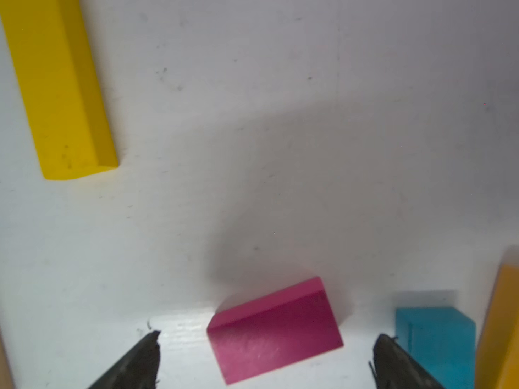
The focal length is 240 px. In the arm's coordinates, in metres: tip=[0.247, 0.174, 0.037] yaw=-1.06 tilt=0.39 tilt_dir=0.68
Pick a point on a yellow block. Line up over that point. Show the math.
Yellow block: pixel (44, 25)
Spot straight below the gripper: (273, 325)
Error right in the picture ~ -0.105 m
Error up in the picture ~ 0.128 m
Picture right, in the arm's axes = (cos(yaw), sin(yaw)) = (cos(-1.06), sin(-1.06)) = (0.489, -0.872)
Picture up, in the arm's axes = (-sin(yaw), cos(yaw)) = (0.872, 0.489)
Move = error right * picture right + error up * picture up = -0.105 * (0.489, -0.872) + 0.128 * (0.872, 0.489) = (0.060, 0.154) m
New position = tip + move = (0.247, 0.174) + (0.060, 0.154) = (0.307, 0.328) m
Length of the move = sqrt(0.060**2 + 0.154**2) = 0.165 m
Lined up before the move (within 0.02 m)? 0.165 >= 0.02, so no
